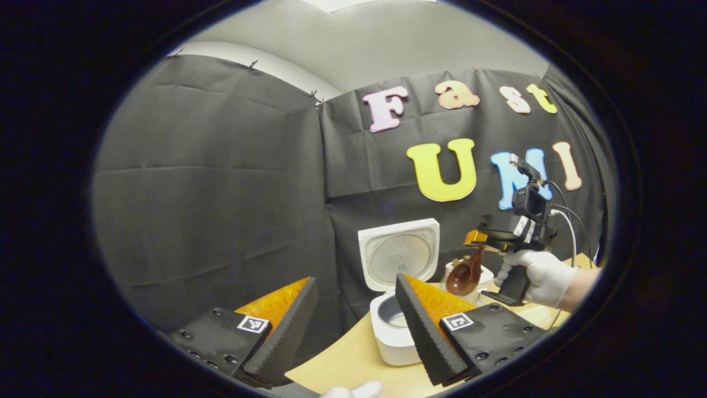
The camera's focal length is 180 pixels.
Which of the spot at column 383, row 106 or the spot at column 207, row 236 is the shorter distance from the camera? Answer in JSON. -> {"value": "spot at column 207, row 236"}
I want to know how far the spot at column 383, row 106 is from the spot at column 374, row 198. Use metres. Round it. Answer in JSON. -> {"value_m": 0.65}
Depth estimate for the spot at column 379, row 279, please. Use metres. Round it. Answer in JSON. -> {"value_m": 0.56}
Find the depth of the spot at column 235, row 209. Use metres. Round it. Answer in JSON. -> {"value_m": 0.58}
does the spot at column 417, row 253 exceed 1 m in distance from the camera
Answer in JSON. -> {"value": false}
